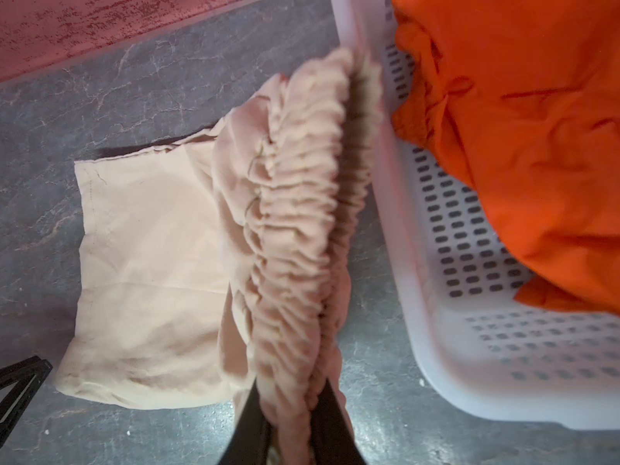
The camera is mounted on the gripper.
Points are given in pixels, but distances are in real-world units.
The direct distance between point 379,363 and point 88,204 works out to forty-five centimetres.
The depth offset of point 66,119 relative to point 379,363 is fourteen centimetres.
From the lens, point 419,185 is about twenty-seven centimetres away.
